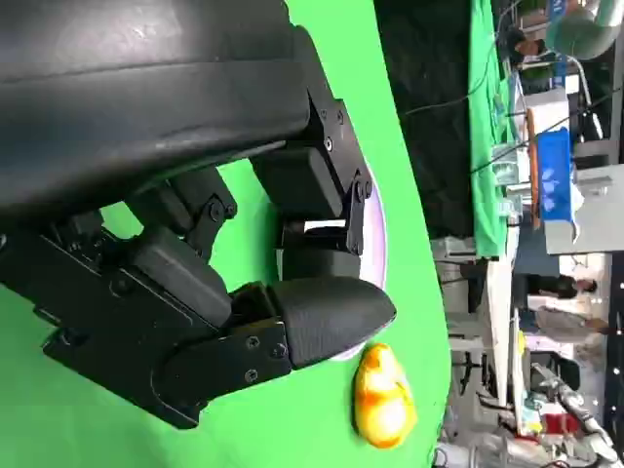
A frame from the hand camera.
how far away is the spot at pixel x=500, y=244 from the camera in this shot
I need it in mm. About 1041 mm from the camera.
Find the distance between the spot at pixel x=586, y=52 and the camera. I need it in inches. 52 in.
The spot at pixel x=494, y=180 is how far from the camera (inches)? 37 in.
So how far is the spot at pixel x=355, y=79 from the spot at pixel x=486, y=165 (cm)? Close to 59 cm.
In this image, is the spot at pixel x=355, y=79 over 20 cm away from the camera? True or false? True.
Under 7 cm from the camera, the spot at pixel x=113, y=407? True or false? False.
